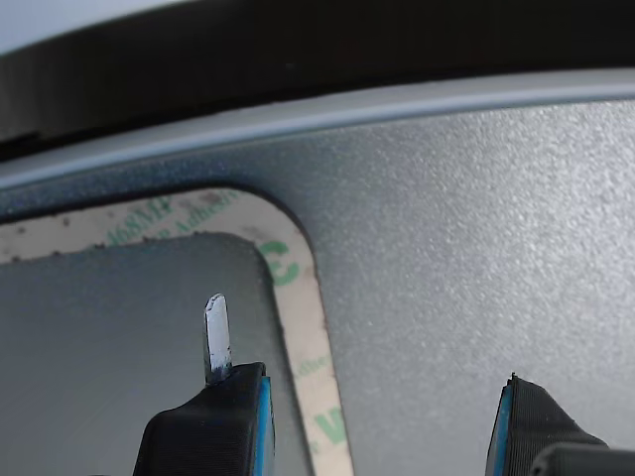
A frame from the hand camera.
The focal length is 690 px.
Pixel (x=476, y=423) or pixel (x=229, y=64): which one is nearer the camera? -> Pixel (x=229, y=64)
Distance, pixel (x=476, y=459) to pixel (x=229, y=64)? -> Approx. 13.5 cm
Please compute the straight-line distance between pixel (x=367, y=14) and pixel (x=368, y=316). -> Approx. 7.9 cm
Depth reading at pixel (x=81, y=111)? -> Approx. 16.5 cm
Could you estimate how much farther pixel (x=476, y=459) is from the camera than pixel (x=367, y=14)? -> Approx. 4.5 cm
